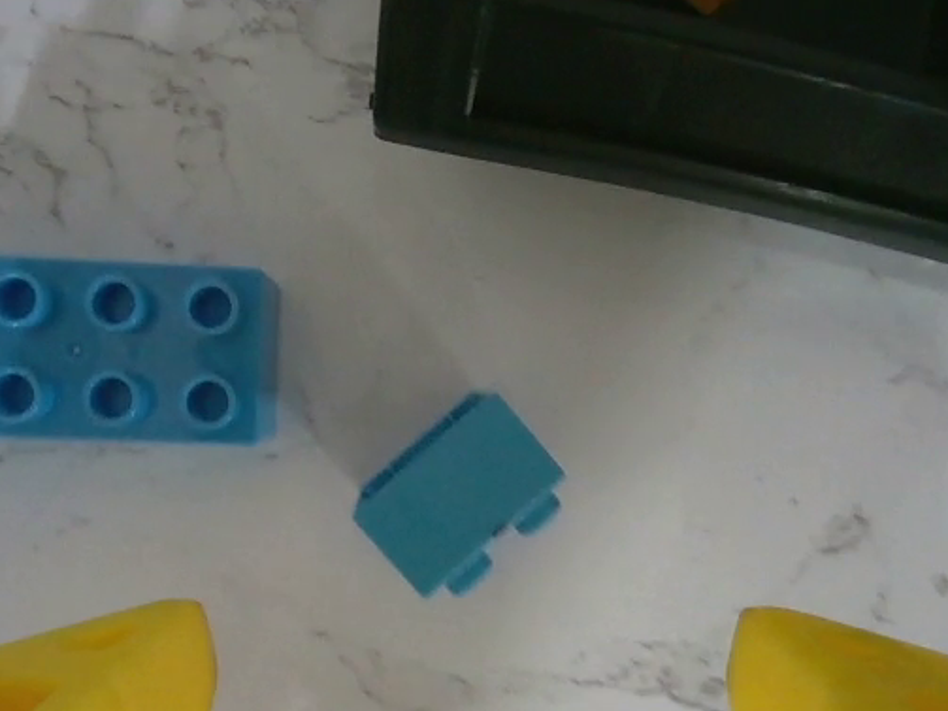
[INFO] end-effector offset to the long blue brick at (81, 347) (centimeters; positive means right and down and forward): (-7, -2, 5)
[INFO] up-down alignment to the black bin at (713, 117), tool frame (centimeters; positive means down): -6
[INFO] the small blue brick at (458, 495) depth value (centimeters): 12
